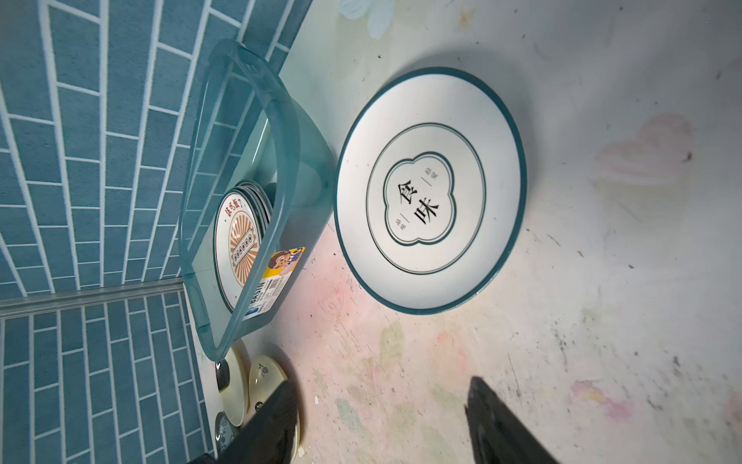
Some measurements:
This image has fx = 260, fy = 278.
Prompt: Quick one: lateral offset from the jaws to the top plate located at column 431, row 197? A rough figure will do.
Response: It comes to 5 centimeters to the right.

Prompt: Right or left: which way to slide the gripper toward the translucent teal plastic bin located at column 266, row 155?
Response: For the translucent teal plastic bin located at column 266, row 155, it's left.

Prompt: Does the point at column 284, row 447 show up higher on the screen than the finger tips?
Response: No.

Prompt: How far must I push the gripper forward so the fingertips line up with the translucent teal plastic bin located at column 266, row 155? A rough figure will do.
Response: Roughly 37 centimeters.

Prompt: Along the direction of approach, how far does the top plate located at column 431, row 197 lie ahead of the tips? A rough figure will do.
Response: 15 centimeters ahead.

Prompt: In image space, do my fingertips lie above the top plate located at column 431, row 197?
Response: No.

